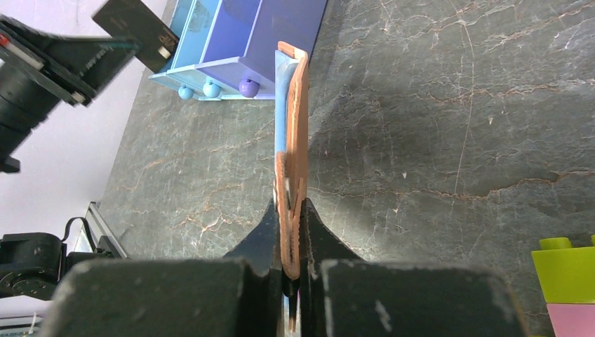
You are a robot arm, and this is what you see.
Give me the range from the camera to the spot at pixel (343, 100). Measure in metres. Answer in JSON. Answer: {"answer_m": 0.251}
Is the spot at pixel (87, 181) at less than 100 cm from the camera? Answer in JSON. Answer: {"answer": true}
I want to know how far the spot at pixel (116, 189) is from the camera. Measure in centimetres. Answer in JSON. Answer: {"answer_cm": 63.1}
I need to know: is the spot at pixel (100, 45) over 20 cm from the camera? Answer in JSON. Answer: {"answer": true}
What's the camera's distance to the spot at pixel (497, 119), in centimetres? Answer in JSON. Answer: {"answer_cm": 16.8}
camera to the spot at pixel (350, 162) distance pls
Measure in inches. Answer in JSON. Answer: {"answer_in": 9.1}
